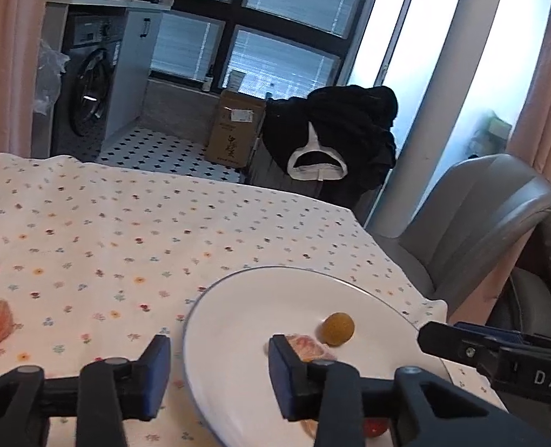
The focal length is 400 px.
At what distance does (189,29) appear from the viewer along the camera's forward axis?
251.5 cm

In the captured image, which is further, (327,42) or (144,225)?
(327,42)

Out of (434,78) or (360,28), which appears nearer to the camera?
(434,78)

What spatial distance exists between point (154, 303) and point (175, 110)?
8.463 feet

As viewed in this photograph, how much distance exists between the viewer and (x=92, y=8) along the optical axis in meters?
1.380

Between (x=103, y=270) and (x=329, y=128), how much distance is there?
0.998m

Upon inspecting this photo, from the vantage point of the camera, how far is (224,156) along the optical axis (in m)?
2.487

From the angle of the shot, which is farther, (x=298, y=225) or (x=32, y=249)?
(x=298, y=225)

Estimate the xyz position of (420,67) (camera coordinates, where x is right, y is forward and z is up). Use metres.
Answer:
(0.568, 1.402, 0.600)

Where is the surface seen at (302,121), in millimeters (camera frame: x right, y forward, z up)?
(85, 1190, 309)

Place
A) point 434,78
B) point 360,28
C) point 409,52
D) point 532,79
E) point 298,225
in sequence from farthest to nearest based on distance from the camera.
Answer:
point 360,28, point 409,52, point 434,78, point 532,79, point 298,225

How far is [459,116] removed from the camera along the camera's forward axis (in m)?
1.168

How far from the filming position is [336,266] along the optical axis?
1.425 ft

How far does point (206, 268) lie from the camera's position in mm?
355

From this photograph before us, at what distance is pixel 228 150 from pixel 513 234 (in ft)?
6.219

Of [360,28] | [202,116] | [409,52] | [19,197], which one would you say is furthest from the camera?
[202,116]

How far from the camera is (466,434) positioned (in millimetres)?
62

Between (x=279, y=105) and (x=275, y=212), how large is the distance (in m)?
0.797

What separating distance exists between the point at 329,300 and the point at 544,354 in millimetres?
199

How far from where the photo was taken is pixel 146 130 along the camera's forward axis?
263.1 cm

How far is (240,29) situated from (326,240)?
8.079 ft

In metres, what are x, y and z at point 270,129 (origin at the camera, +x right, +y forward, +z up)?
(-0.012, 1.198, 0.285)

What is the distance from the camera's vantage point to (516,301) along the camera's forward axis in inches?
45.56
